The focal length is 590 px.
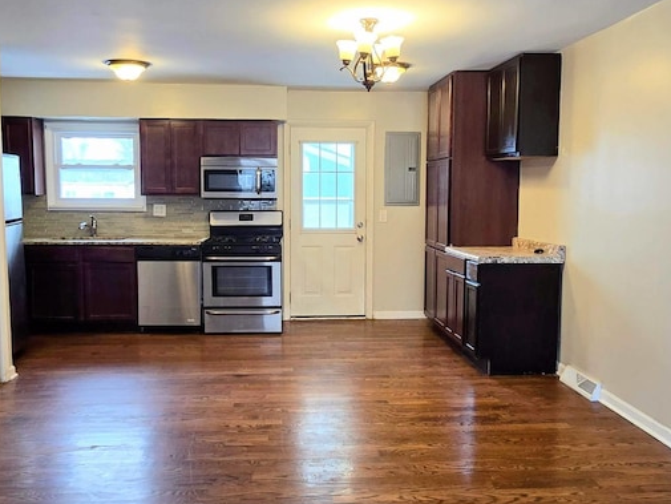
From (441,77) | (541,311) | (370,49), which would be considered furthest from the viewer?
(441,77)

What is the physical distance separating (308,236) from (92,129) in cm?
245

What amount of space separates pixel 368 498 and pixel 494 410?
1.38 metres

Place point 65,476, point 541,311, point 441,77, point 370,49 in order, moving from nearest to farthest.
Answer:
point 65,476, point 370,49, point 541,311, point 441,77

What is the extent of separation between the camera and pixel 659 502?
8.73 feet

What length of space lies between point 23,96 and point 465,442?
16.4 ft

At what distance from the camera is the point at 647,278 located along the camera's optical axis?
344 centimetres

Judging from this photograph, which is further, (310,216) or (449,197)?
(310,216)

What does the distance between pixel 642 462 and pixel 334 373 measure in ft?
6.81

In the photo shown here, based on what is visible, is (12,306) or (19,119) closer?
(12,306)

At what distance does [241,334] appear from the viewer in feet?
18.3

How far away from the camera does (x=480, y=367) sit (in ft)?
14.9

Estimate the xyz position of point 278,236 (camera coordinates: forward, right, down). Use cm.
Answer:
(598, -58, -16)

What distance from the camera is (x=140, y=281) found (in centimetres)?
548

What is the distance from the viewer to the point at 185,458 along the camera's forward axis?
117 inches

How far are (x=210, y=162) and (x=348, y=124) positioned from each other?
57.9 inches

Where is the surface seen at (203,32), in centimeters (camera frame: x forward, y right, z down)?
(380, -86, -143)

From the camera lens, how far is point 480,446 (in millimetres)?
3190

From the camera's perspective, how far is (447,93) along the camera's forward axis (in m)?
5.30

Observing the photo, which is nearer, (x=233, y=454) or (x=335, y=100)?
(x=233, y=454)

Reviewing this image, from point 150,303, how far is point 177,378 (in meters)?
1.47

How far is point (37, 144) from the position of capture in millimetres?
5672

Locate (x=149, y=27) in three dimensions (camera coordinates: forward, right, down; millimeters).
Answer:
(3676, -1177, -1421)
